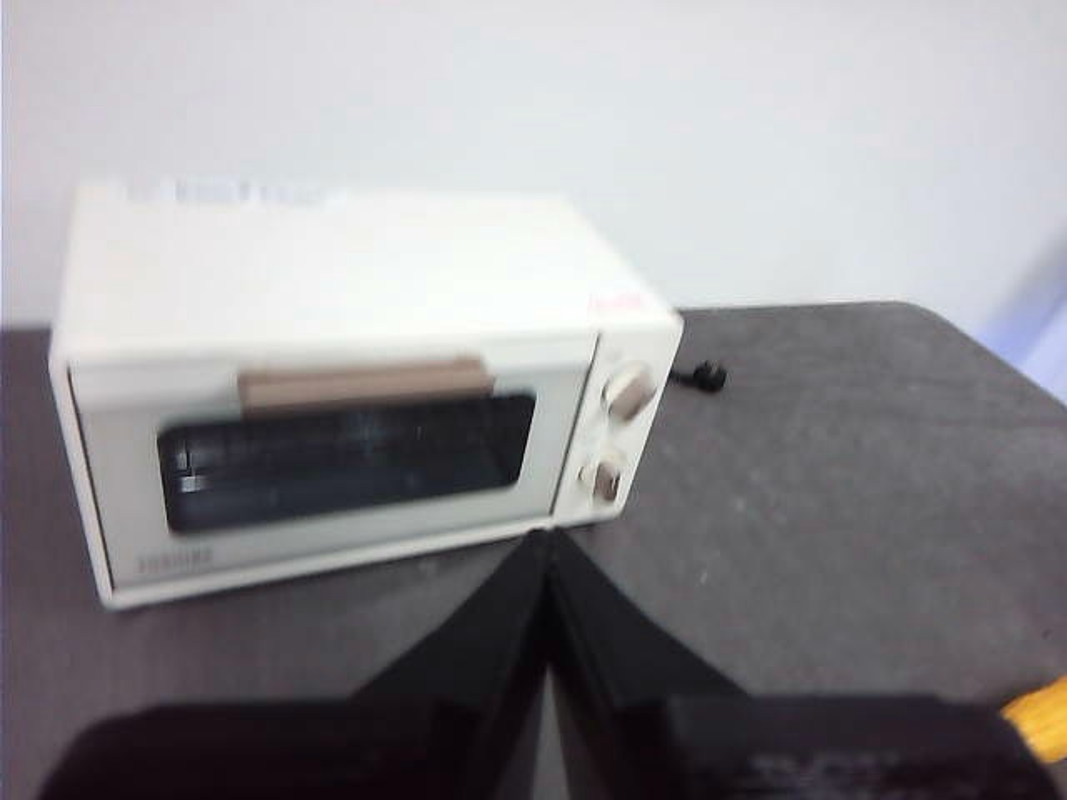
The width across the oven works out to 35.4 centimeters.
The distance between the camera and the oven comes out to 40.0 centimeters.
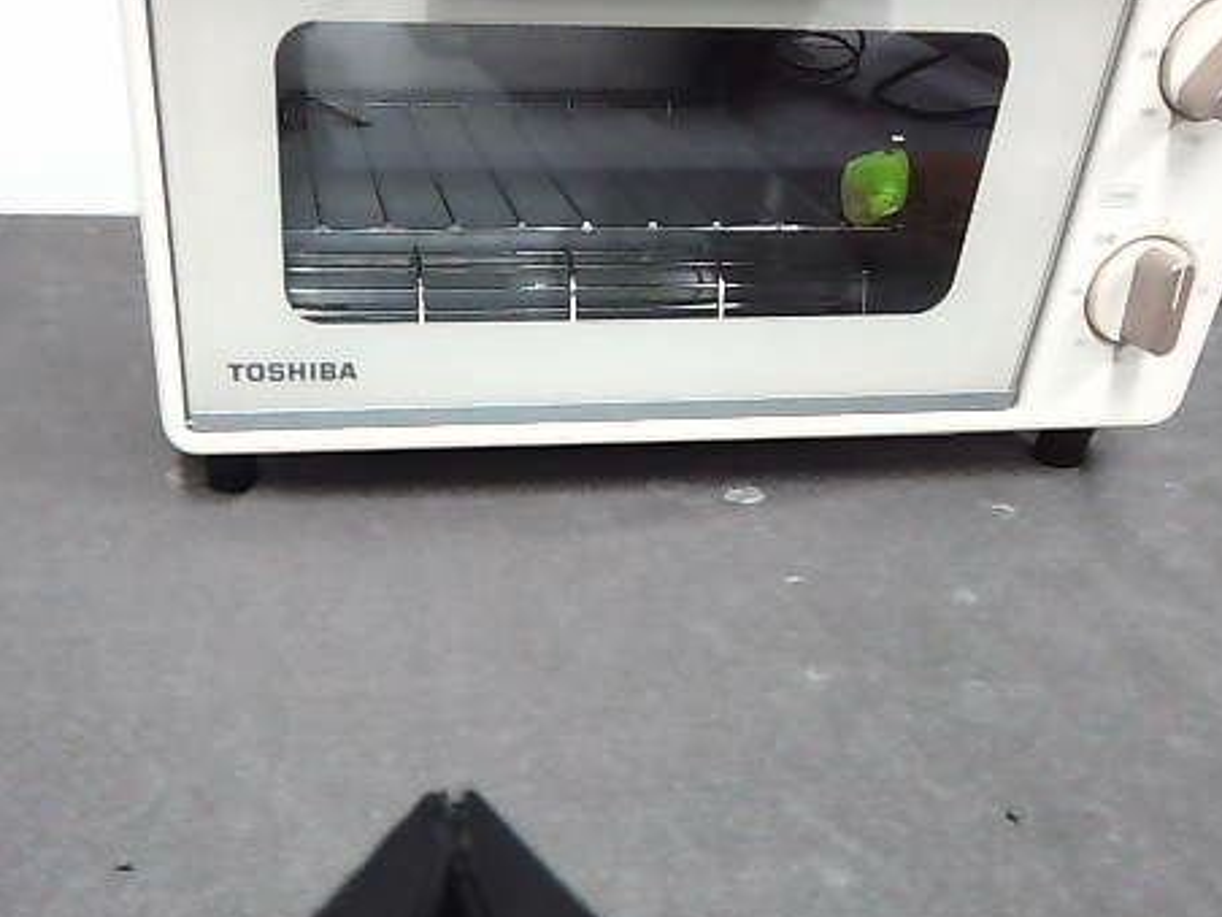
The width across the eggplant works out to 2.2 centimeters.
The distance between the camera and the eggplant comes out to 39.7 centimeters.
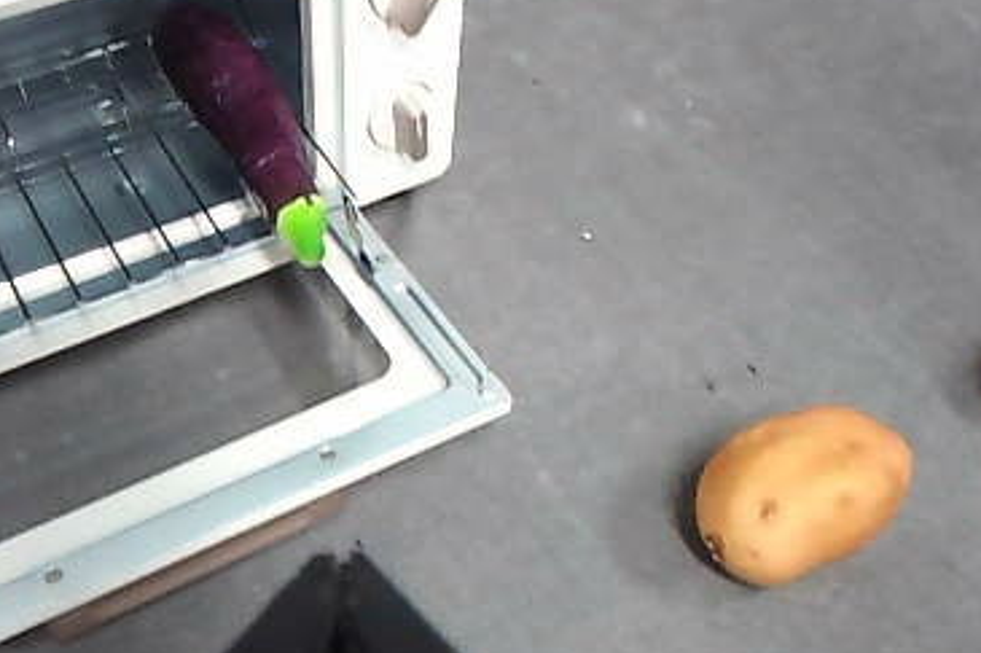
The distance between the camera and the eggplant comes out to 55.0 centimeters.
